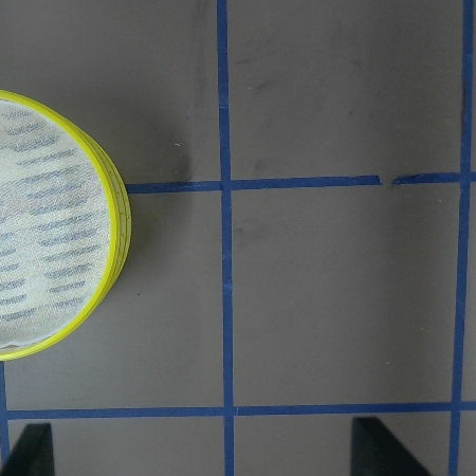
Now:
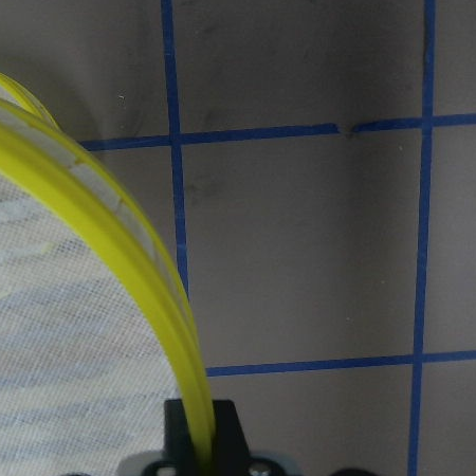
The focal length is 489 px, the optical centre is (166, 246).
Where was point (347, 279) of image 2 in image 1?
[387, 324]
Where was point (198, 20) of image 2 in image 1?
[251, 78]
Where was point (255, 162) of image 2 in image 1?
[301, 209]
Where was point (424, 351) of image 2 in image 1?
[462, 399]
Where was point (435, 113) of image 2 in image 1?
[473, 169]
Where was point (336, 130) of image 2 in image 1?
[379, 182]
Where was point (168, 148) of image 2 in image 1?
[219, 193]
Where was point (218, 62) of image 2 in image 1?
[269, 116]
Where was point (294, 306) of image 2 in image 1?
[335, 348]
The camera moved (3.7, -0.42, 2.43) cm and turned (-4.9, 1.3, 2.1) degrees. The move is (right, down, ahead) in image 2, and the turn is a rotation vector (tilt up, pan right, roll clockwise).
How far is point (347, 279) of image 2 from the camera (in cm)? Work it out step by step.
In image 1: (387, 324)
Lens distortion: small
Without the rotation = (387, 324) rotated by (4.9, -1.3, -2.1) degrees = (374, 273)
Parallax in x = 374 - 347 = 27 px
Pixels from centre = 374 - 166 = 208 px
Depth = (focal length · move right - pixels from centre · move ahead) / parallax = (489 · 3.7 - 208 · 2.43) / 27 = (1809.3 - 505.44) / 27 = 1303.86 / 27 = 48.3 cm
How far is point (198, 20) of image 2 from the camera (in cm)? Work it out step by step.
In image 1: (251, 78)
Lens distortion: small
Without the rotation = (251, 78) rotated by (4.9, -1.3, -2.1) degrees = (235, 27)
Parallax in x = 235 - 198 = 37 px
Pixels from centre = 235 - 166 = 69 px
Depth = (focal length · move right - pixels from centre · move ahead) / parallax = (489 · 3.7 - 69 · 2.43) / 37 = (1809.3 - 167.67) / 37 = 1641.63 / 37 = 44.4 cm
